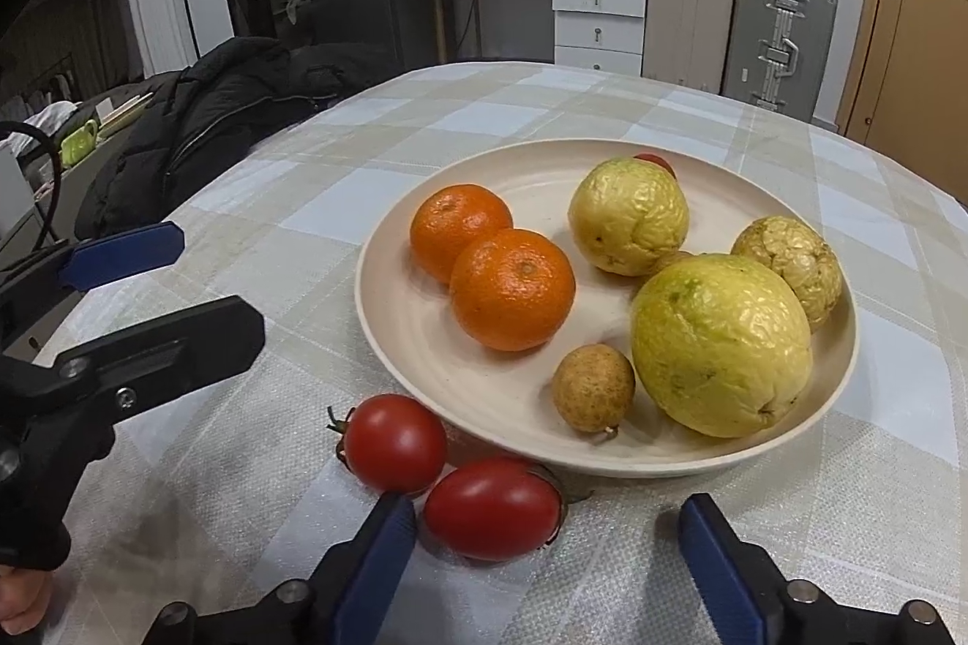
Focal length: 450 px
Would a ruler show the orange at 511,287 as wider than 0.022 meters?
(A) Yes
(B) No
Answer: (A) Yes
Does the small brown fruit at 592,387 have a width larger than 0.013 meters?
(A) No
(B) Yes
Answer: (B) Yes
Hey, which is nearer the camera, the small brown fruit at 592,387 or the cream plate at 494,396?
(A) the cream plate
(B) the small brown fruit
Answer: (B) the small brown fruit
quick check: the orange at 511,287 or the dark jacket closer to cam?
(A) the dark jacket
(B) the orange
Answer: (B) the orange
